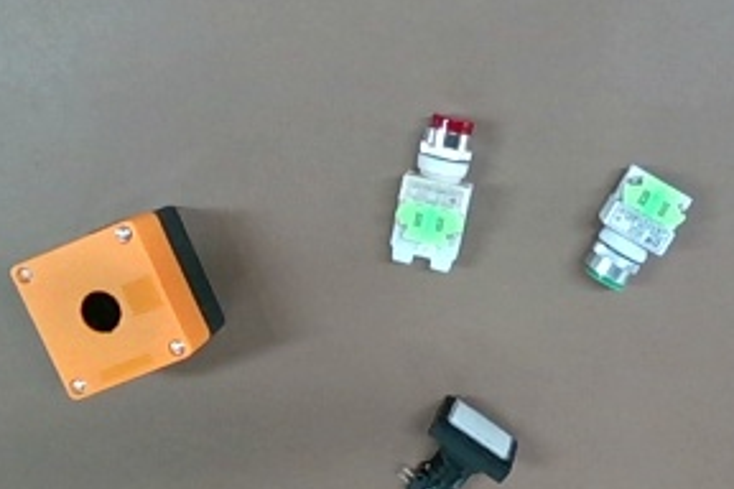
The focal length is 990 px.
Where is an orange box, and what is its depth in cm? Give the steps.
Position in the image: (123, 301)
Endpoints: (41, 336), (203, 269)
Apparent size = √((203 − 41)² + (336 − 269)²) = 175 px
Real size ≈ 8.9 cm
Distance from the camera = focal length × real size / apparent size = 990 × 8.9 / 175 = 50.3 cm
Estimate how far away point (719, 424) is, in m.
0.572
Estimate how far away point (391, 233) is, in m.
0.558
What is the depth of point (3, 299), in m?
0.570
